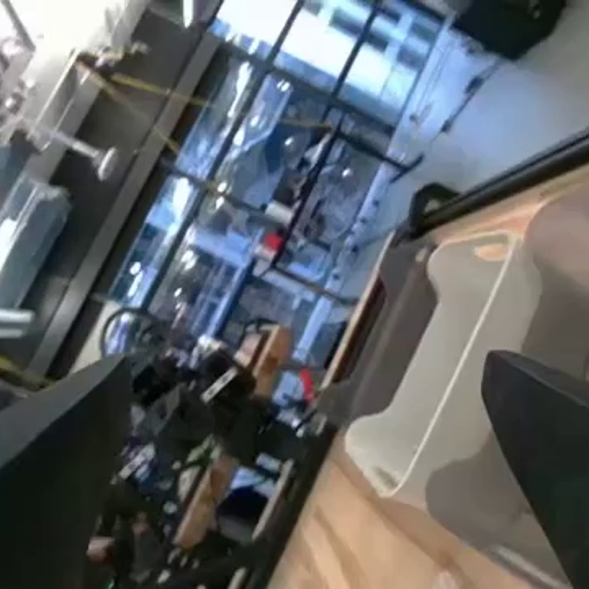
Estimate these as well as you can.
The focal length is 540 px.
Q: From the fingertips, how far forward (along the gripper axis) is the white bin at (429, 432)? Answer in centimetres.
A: 18.0
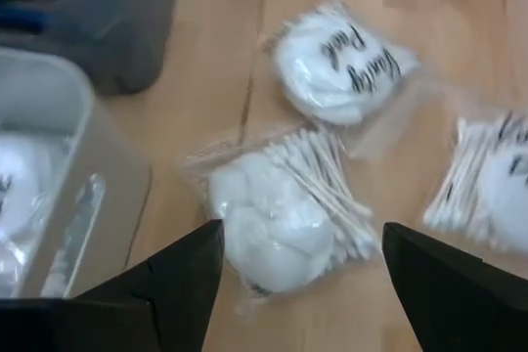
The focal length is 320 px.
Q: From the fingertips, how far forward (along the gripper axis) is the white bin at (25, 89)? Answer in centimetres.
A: 5.9
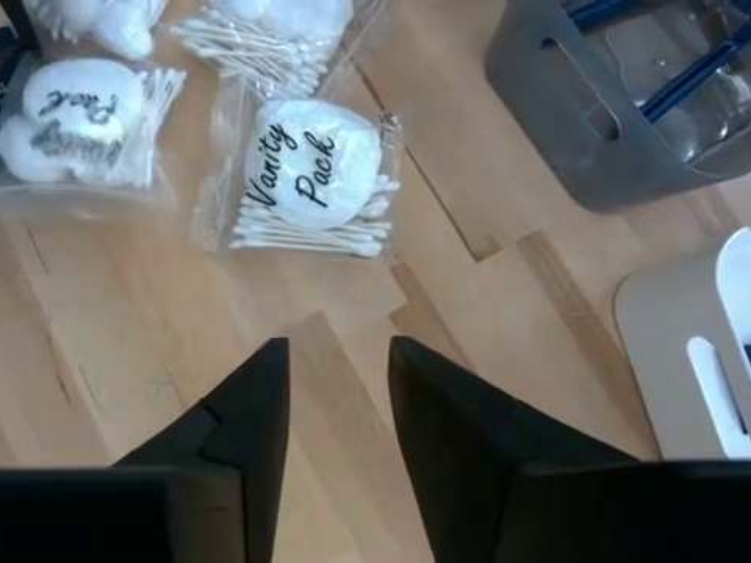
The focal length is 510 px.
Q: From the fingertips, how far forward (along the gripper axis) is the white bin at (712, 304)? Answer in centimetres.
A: 9.0
